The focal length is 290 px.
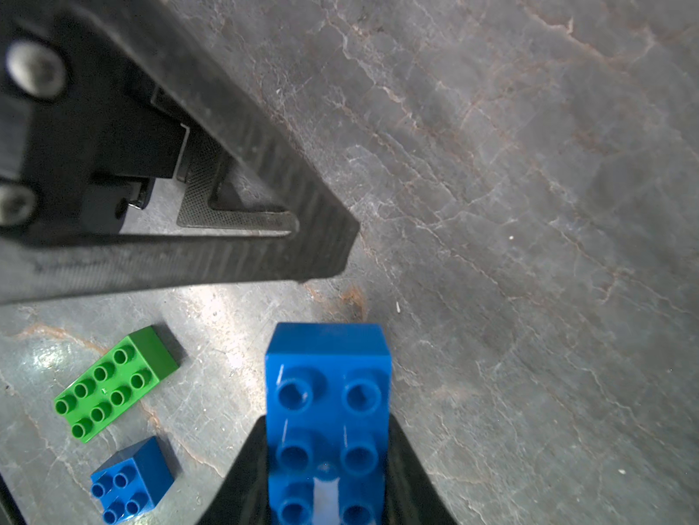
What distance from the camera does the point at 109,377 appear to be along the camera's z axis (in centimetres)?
15.8

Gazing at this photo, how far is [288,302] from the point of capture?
0.575 ft

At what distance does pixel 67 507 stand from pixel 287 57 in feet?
1.018

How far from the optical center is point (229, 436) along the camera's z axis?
0.181 meters

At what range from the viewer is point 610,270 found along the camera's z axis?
0.173 metres

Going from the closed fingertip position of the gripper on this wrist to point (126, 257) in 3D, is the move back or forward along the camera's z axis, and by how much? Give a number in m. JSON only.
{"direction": "back", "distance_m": 0.041}

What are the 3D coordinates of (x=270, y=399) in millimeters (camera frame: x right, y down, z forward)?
(-20, 32, 72)

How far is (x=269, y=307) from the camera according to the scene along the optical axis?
176 mm

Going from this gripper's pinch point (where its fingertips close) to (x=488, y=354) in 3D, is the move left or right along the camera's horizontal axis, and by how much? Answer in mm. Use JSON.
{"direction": "right", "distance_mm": 86}

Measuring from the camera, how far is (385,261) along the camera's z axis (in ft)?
0.569

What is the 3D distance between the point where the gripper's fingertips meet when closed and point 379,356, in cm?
3.9

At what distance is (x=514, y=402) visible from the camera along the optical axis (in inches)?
6.97

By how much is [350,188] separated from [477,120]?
3.05 inches

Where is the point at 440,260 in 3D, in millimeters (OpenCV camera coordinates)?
(51, -1, 173)

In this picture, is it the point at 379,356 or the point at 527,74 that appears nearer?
the point at 379,356

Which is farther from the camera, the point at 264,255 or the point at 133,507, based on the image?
the point at 133,507

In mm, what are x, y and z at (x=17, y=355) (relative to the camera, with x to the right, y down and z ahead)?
(-225, 59, 180)

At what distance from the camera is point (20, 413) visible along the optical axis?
183 millimetres

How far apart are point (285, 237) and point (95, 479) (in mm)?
212

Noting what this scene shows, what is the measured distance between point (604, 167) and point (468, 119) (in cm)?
7.6

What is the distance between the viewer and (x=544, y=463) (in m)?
0.179

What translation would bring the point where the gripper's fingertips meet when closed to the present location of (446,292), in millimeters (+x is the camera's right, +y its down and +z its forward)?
(62, -35, 79)

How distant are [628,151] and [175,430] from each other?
0.304 m

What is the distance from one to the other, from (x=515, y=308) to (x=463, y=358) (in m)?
0.039
